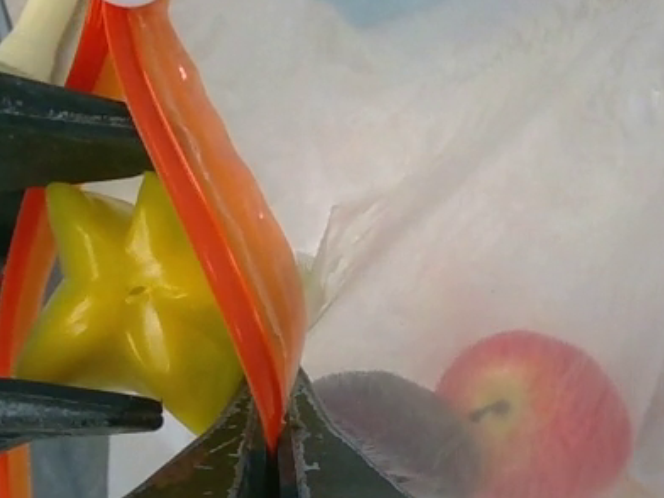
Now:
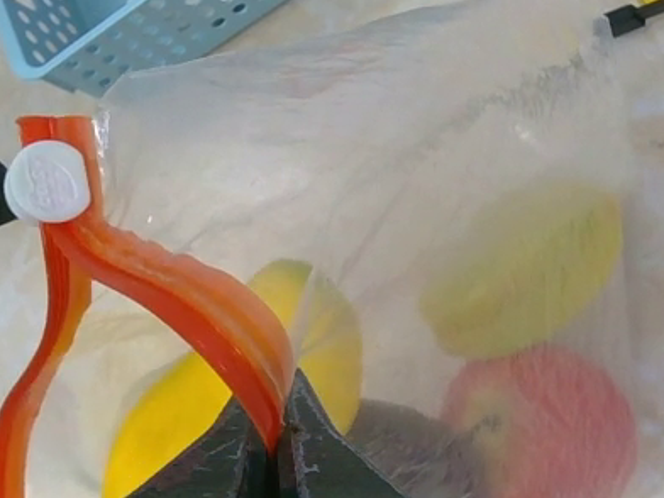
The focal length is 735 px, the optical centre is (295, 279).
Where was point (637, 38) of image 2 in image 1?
out of view
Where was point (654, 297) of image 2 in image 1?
out of view
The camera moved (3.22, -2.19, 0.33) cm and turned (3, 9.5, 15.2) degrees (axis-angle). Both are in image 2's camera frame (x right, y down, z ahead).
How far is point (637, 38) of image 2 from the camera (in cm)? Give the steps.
Same point in image 1: out of view, so can't triangulate
Depth by eye ~ 36.5 cm
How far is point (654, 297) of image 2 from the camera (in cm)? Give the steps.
Same point in image 1: out of view, so can't triangulate
Depth by eye ~ 34.8 cm
